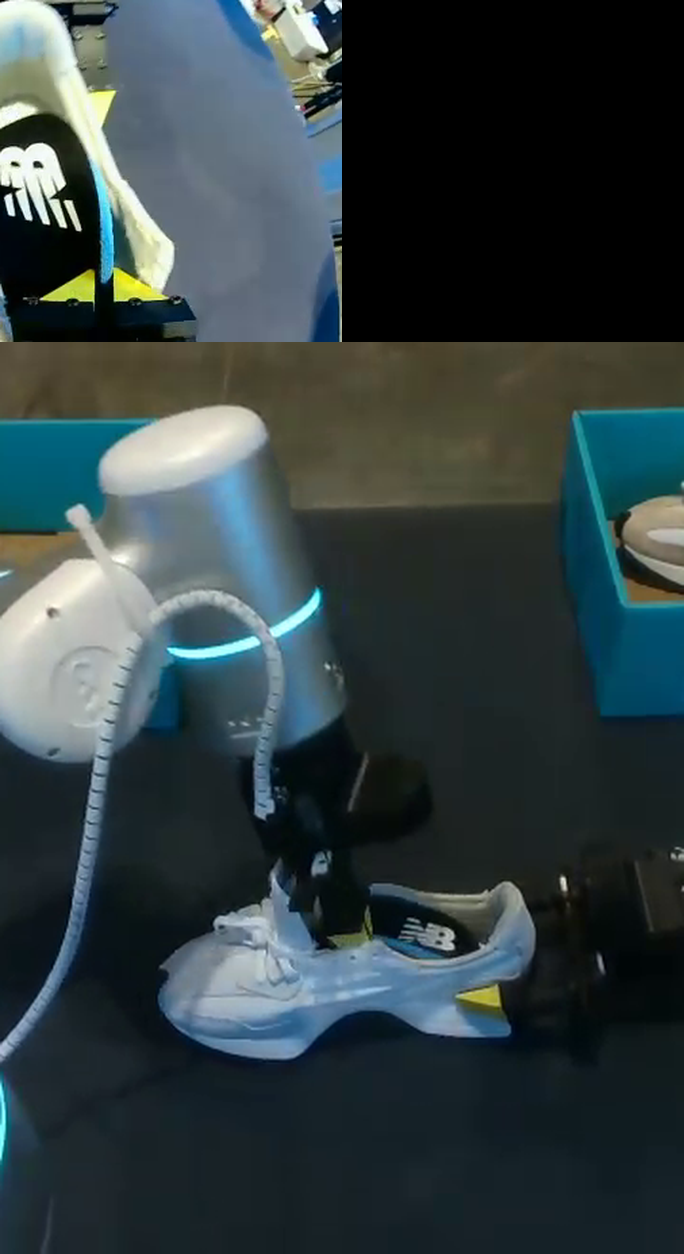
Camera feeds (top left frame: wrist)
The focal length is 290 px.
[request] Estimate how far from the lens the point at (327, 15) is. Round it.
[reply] It's about 1.86 metres away.
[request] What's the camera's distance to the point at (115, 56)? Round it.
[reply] Somewhere near 0.25 metres.
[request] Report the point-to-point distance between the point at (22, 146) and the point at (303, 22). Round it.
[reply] Just about 2.39 metres.
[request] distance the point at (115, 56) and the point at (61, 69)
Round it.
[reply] Approximately 0.15 metres.
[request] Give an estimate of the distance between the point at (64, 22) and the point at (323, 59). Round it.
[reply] They're about 2.57 metres apart.
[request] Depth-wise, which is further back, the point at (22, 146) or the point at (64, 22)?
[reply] The point at (64, 22).
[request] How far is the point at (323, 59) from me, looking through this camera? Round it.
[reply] The point at (323, 59) sits about 2.11 metres away.
